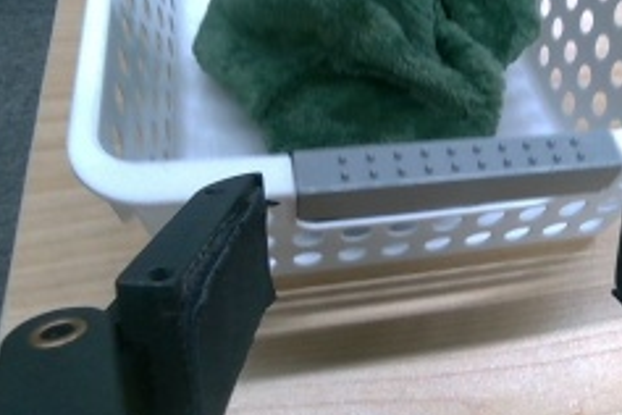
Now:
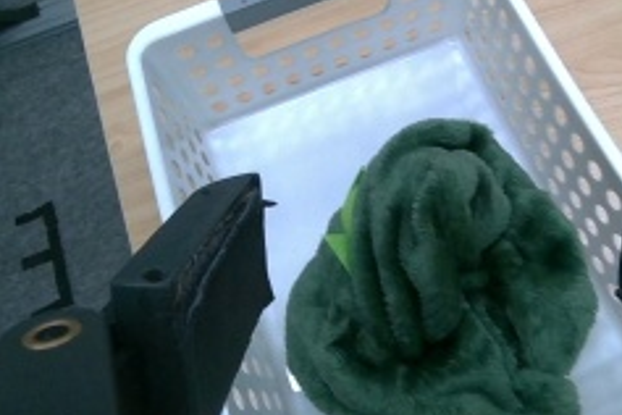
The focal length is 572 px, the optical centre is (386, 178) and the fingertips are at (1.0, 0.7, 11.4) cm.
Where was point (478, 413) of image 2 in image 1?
[389, 32]
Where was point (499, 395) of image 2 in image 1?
[418, 27]
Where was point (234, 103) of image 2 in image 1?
out of view
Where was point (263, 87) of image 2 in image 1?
out of view
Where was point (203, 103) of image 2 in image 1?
out of view
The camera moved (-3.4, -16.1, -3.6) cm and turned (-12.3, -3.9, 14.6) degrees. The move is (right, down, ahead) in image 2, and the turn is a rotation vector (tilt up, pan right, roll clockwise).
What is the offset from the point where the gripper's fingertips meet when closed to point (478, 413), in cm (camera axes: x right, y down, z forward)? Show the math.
Same point in image 1: (389, 32)
Lens distortion: small
Corrected for the turn = (389, 32) rotated by (12.3, 3.9, -14.6) degrees = (373, -108)
Parallax in y = -108 - 413 = -521 px
Pixels from centre = -108 - 178 = -286 px
Depth = (focal length × move down - pixels from centre × move ahead) / parallax = (572 × (-16.1) - (-286) × (-3.6)) / (-521) = (-9209.2 - 1029.6) / (-521) = -10238.8 / (-521) = 19.7 cm
Right of the camera = (x - centre x) × depth / focal length = (478 - 386) × 19.7 / 572 = 3.2 cm
Down from the camera = (y - centre y) × depth / focal length = (413 - 178) × 19.7 / 572 = 8.1 cm
From the fingertips = (right, down, depth) - fingertips = (3.2, 8.1, 19.7) - (1.0, 0.7, 11.4) = (2.2, 7.4, 8.3) cm
Between the fingers? no
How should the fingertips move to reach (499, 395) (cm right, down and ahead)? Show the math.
Same point in image 1: (418, 27)
Lens distortion: small
Corrected for the turn = (418, 27) rotated by (12.3, 3.9, -14.6) degrees = (402, -123)
Parallax in y = -123 - 395 = -518 px
Pixels from centre = -123 - 178 = -301 px
Depth = (focal length × move down - pixels from centre × move ahead) / parallax = (572 × (-16.1) - (-301) × (-3.6)) / (-518) = (-9209.2 - 1083.6) / (-518) = -10292.8 / (-518) = 19.9 cm
Right of the camera = (x - centre x) × depth / focal length = (499 - 386) × 19.9 / 572 = 3.9 cm
Down from the camera = (y - centre y) × depth / focal length = (395 - 178) × 19.9 / 572 = 7.5 cm
From the fingertips = (right, down, depth) - fingertips = (3.9, 7.5, 19.9) - (1.0, 0.7, 11.4) = (2.9, 6.8, 8.5) cm
Between the fingers? no
